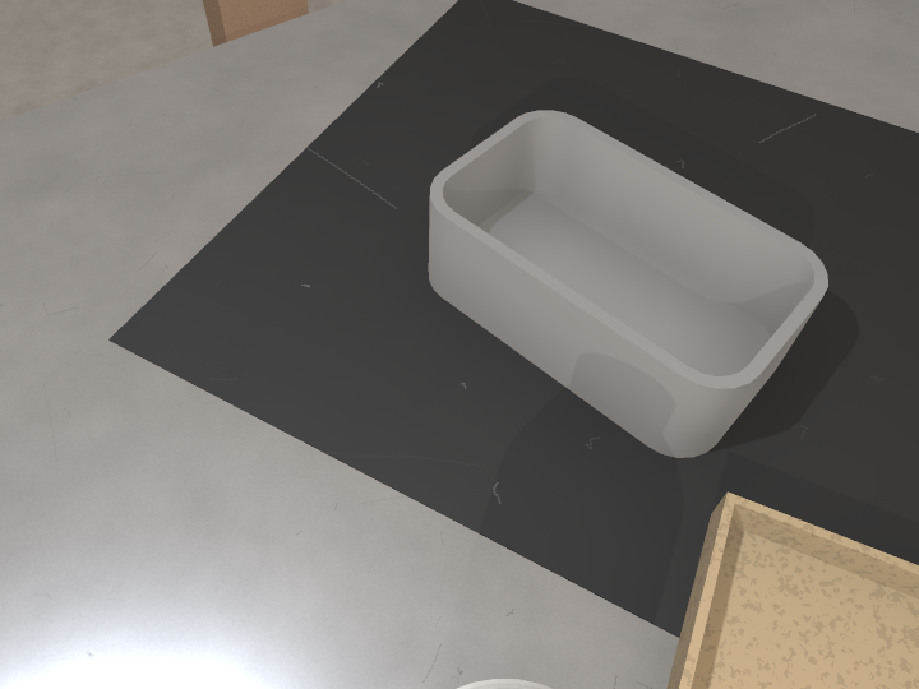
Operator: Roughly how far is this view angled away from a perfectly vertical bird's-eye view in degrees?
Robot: about 37 degrees
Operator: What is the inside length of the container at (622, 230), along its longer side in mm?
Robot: about 137 millimetres
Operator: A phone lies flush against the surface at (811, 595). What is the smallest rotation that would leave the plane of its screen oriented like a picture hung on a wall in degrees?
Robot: about 90 degrees
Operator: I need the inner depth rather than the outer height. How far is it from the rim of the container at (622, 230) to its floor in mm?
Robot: about 44 millimetres
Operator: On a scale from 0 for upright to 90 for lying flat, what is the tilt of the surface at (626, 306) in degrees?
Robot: about 90 degrees
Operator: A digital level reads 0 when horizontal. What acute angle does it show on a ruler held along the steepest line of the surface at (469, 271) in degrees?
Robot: about 90 degrees
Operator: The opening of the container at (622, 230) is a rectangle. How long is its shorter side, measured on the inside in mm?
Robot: about 77 millimetres
